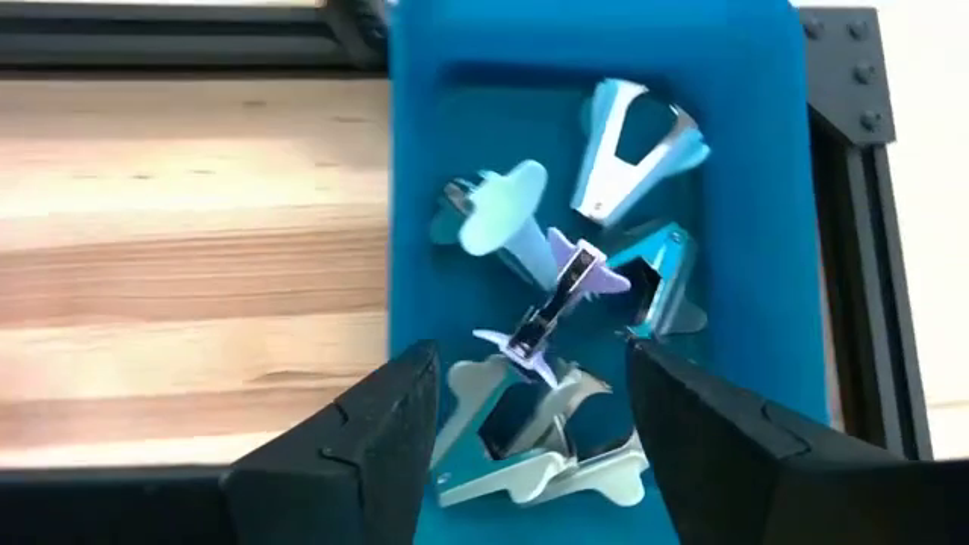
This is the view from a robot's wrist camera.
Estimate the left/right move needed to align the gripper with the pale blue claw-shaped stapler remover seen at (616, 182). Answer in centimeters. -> It's 3.8 cm to the right.
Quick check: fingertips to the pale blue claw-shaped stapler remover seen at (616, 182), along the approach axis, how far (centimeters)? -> 9.6 cm along the approach axis.
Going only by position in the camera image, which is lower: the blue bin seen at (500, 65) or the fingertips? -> In the camera image, the fingertips appear lower than the blue bin seen at (500, 65).
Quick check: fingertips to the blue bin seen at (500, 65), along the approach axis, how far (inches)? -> 4.4 in along the approach axis.
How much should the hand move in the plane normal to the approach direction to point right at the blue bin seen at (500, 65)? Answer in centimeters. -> Move 0.8 cm to the left and 6.5 cm up.
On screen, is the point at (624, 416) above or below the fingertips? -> In the image, the point at (624, 416) is below the fingertips.
